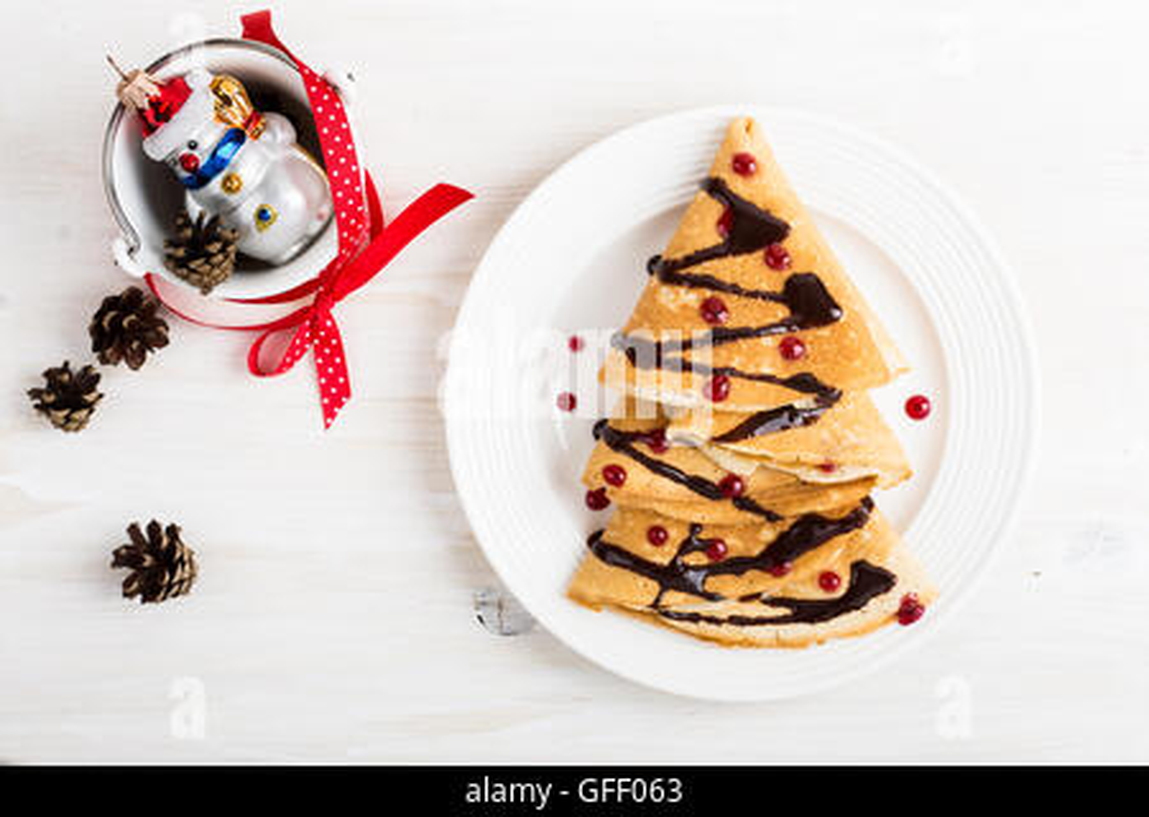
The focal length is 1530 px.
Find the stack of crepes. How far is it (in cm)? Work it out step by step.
Position in the image: (749, 430)
Opposite edges: (744, 118), (754, 644)
Span in pixels = sqrt((754 - 744)^2 + (644 - 118)^2) = 526 px
Physical span: about 23.0 cm
Distance = focal length * physical span / span in pixels = 1530 * 23.0 / 526 = 66.9 cm
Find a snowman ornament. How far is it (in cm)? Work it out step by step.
Position in the image: (233, 159)
Opposite edges: (113, 62), (315, 236)
Span in pixels = sqrt((315 - 113)^2 + (236 - 62)^2) = 267 px
Physical span: about 11.2 cm
Distance = focal length * physical span / span in pixels = 1530 * 11.2 / 267 = 64.2 cm
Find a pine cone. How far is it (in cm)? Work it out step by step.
Position in the image: (200, 251)
Opposite edges: (182, 213), (218, 284)
Span in pixels = sqrt((218 - 182)^2 + (284 - 213)^2) = 80 px
Physical span: about 3.3 cm
Distance = focal length * physical span / span in pixels = 1530 * 3.3 / 80 = 63.1 cm
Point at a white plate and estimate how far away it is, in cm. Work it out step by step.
Position in the image: (603, 284)
Opposite edges: (445, 407), (1032, 351)
Span in pixels = sqrt((1032 - 445)^2 + (407 - 351)^2) = 590 px
Physical span: about 26.5 cm
Distance = focal length * physical span / span in pixels = 1530 * 26.5 / 590 = 68.7 cm
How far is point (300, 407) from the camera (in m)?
0.71
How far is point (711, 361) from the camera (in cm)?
66.3
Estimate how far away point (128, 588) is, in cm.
69.4
